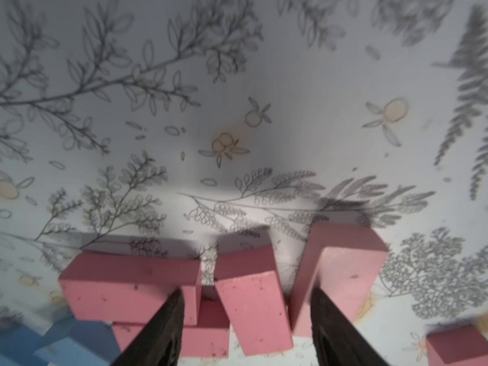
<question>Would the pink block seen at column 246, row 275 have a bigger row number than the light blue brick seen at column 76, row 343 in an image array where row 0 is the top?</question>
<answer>no</answer>
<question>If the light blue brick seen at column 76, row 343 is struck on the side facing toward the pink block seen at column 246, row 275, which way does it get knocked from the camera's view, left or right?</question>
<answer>left</answer>
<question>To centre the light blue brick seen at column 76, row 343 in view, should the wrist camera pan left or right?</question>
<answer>left</answer>
